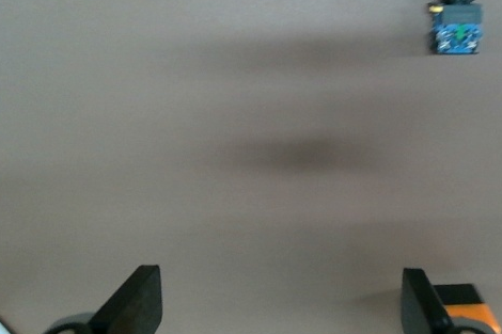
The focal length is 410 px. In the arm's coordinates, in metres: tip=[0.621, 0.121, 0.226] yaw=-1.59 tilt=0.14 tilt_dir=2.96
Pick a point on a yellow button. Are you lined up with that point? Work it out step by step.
Yellow button: at (459, 1)
Going straight down, the gripper lands at: (303, 129)
Gap right in the picture ≈ 0.128 m
Gap up in the picture ≈ 0.112 m
Picture right, in the arm's axes = (cos(yaw), sin(yaw)) = (cos(-1.59), sin(-1.59)) = (-0.019, -1.000)
Picture up, in the arm's axes = (-sin(yaw), cos(yaw)) = (1.000, -0.019)
Move = gap right × picture right + gap up × picture up = 0.128 × (-0.019, -1.000) + 0.112 × (1.000, -0.019) = (0.110, -0.130) m
Target = tip + move = (0.621, 0.121) + (0.110, -0.130) = (0.731, -0.009) m
Length of the move = √(0.110² + (-0.130)²) = 0.170 m
Lined up (within 0.02 m)? 0.170 ≥ 0.02, so no
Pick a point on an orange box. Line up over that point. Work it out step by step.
Orange box: at (471, 313)
Going straight down, the gripper lands at: (303, 129)
Gap right in the picture ≈ 0.160 m
Gap up in the picture ≈ -0.175 m
Picture right, in the arm's axes = (cos(yaw), sin(yaw)) = (cos(-1.59), sin(-1.59)) = (-0.019, -1.000)
Picture up, in the arm's axes = (-sin(yaw), cos(yaw)) = (1.000, -0.019)
Move = gap right × picture right + gap up × picture up = 0.160 × (-0.019, -1.000) + (-0.175) × (1.000, -0.019) = (-0.178, -0.157) m
Target = tip + move = (0.621, 0.121) + (-0.178, -0.157) = (0.443, -0.036) m
Length of the move = √((-0.178)² + (-0.157)²) = 0.237 m
Lined up already (within 0.02 m)? 0.237 ≥ 0.02, so no
